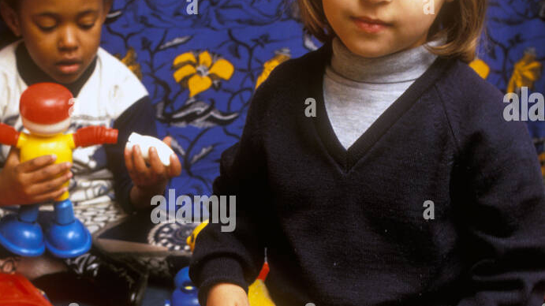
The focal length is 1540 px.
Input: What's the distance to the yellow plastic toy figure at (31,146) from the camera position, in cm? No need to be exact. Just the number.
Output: 243
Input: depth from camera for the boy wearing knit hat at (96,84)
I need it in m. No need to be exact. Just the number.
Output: 2.76
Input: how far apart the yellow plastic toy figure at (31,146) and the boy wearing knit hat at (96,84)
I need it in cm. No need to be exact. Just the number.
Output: 36
